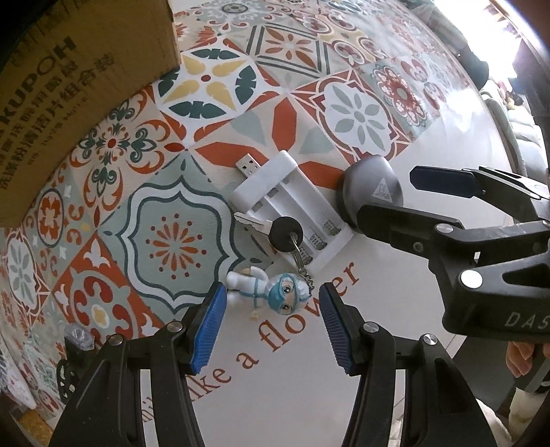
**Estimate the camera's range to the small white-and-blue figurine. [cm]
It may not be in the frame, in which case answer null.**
Roughly 11.8 centimeters from the viewpoint.

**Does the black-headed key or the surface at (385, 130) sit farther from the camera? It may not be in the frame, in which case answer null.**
It would be the surface at (385, 130).

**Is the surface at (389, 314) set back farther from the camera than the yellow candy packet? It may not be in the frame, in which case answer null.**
null

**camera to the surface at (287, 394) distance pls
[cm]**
Around 14.6 centimeters.

